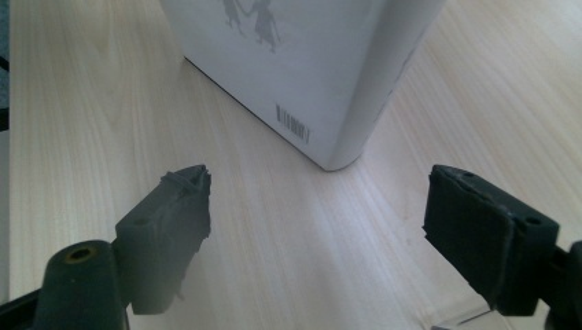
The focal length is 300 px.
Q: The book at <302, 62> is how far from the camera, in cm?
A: Around 13.4 centimeters.
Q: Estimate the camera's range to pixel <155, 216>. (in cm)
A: Around 6.6 centimeters.
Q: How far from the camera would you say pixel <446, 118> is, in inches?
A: Around 8.7 inches.
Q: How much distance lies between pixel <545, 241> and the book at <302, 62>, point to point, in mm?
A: Around 106 millimeters.
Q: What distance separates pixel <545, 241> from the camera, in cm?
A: Around 6.1 centimeters.
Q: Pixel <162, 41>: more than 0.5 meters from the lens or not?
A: No.
